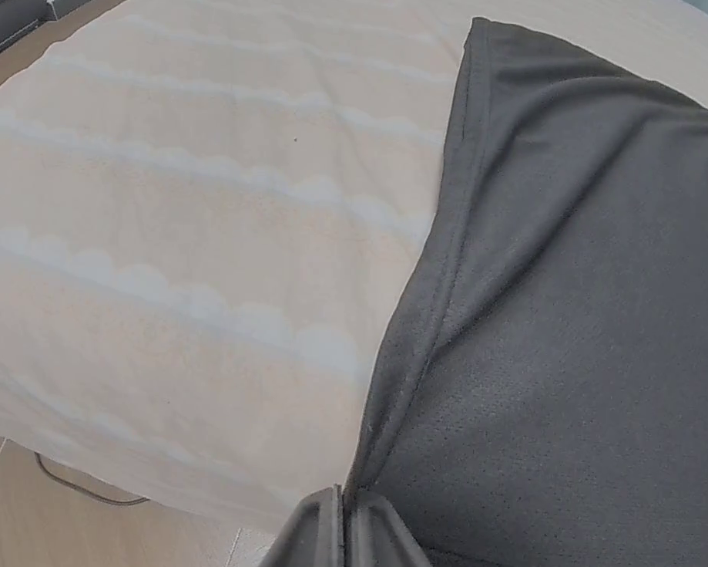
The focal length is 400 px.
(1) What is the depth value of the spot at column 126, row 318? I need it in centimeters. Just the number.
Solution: 15.7
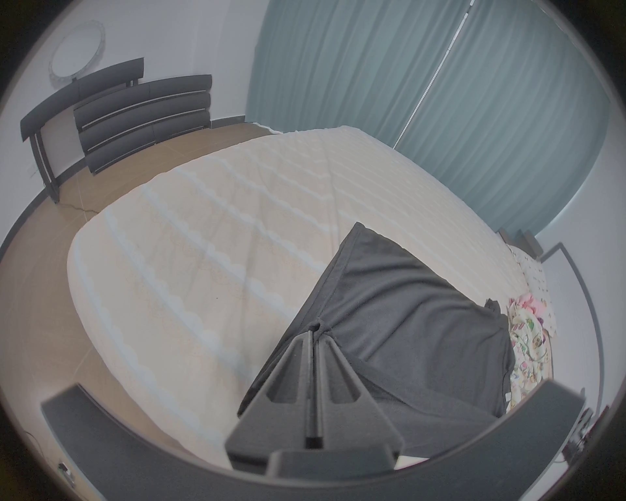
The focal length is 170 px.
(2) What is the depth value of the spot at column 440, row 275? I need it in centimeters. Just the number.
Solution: 32.3
